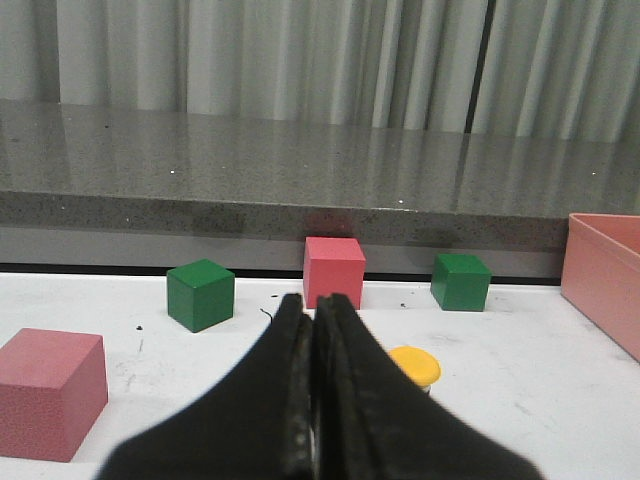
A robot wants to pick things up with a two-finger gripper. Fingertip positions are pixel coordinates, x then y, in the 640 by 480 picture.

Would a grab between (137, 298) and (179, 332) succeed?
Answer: No

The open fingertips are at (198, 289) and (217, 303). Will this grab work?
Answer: No

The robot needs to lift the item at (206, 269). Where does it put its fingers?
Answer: [[159, 306], [242, 300]]

